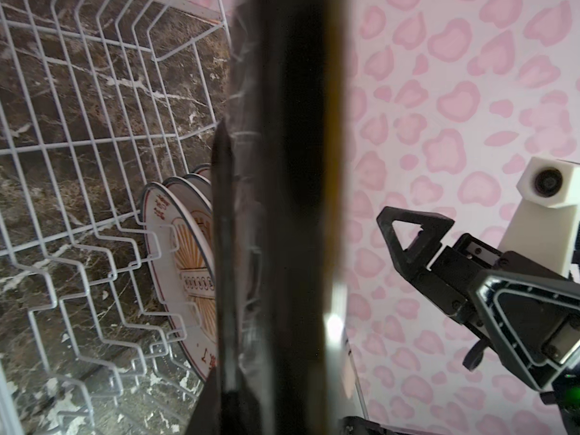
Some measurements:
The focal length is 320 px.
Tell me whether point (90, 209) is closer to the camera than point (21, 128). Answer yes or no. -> no
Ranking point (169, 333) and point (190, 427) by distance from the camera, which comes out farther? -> point (169, 333)
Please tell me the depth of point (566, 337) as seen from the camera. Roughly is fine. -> 22 cm
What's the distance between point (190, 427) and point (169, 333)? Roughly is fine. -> 33 cm
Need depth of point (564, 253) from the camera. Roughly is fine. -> 26 cm
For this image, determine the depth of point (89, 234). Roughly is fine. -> 33 cm
